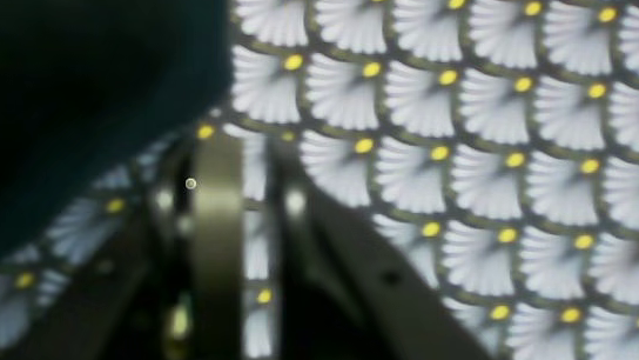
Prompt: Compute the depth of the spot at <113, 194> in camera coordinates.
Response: Somewhere near 214mm.

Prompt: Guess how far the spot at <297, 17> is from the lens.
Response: Approximately 230mm.

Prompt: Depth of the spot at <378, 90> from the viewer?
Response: Around 235mm.

